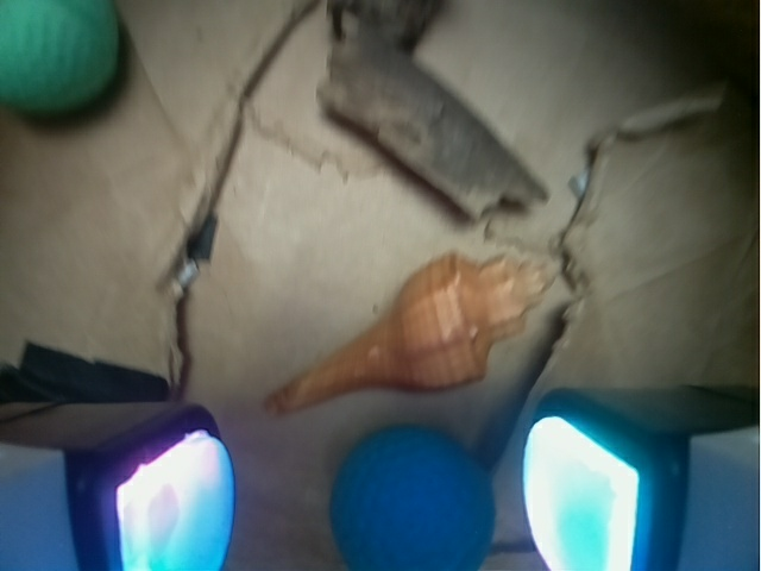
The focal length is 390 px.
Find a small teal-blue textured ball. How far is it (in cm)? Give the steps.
Pixel: (412, 500)
Edges: (332, 497), (492, 497)
Apparent span = 492 - 332 = 160 px
Actual span ~ 3.9 cm
Distance from the camera = focal length * actual span / apparent span = 390 * 3.9 / 160 = 9.5 cm
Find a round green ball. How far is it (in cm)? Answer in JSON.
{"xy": [54, 49], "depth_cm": 8.2}
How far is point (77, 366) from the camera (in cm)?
11.0
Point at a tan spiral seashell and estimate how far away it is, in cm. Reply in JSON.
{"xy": [433, 328], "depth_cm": 9.0}
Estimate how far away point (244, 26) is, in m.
0.108
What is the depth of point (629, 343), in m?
0.113
